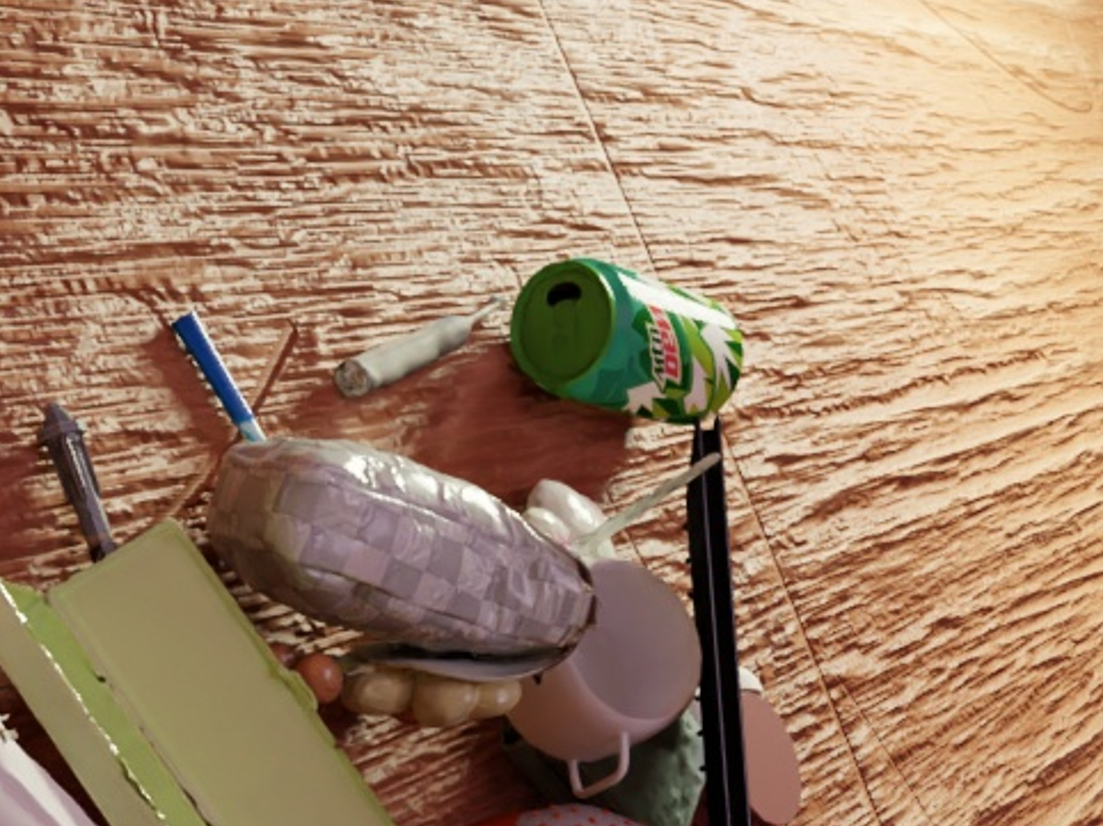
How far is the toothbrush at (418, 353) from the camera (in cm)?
115.7
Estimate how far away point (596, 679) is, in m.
1.023
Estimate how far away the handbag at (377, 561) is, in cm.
97.6
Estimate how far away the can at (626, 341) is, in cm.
126.6
